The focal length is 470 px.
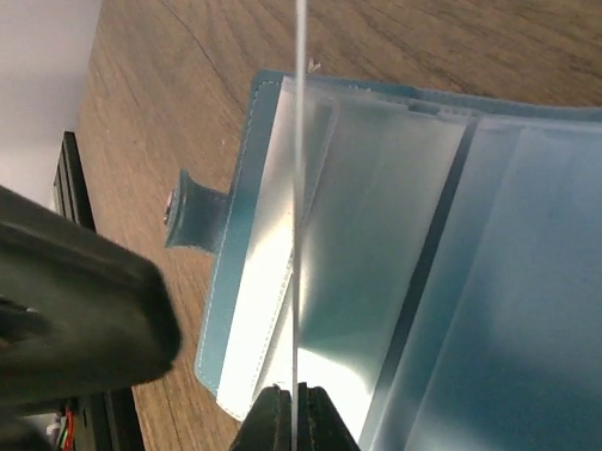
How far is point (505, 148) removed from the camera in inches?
3.79

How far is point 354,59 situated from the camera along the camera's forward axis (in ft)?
0.45

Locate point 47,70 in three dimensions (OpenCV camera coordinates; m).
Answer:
(-0.277, -0.168, 0.502)

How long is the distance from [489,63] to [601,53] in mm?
22

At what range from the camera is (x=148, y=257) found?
262 mm

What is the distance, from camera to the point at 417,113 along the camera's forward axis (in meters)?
0.11

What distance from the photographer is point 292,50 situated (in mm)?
163

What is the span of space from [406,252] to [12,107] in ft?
1.80

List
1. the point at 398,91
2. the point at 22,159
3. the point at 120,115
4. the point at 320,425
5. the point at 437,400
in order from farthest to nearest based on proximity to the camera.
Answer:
1. the point at 22,159
2. the point at 120,115
3. the point at 398,91
4. the point at 437,400
5. the point at 320,425

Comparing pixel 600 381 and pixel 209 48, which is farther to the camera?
pixel 209 48

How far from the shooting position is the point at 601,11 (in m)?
0.08

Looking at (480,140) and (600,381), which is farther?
(480,140)

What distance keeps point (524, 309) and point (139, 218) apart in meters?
0.24

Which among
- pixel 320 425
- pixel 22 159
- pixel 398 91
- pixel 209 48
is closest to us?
pixel 320 425

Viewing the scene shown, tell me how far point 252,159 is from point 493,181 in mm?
70

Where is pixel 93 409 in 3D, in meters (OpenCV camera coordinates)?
(-0.138, 0.123, 0.300)

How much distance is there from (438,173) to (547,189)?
24 mm

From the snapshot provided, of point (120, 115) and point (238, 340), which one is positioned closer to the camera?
point (238, 340)

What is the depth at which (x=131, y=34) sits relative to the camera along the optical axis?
13.11 inches

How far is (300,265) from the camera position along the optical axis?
0.13m

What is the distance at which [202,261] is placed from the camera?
0.20m

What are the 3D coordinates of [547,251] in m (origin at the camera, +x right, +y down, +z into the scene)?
(0.045, 0.005, 0.086)
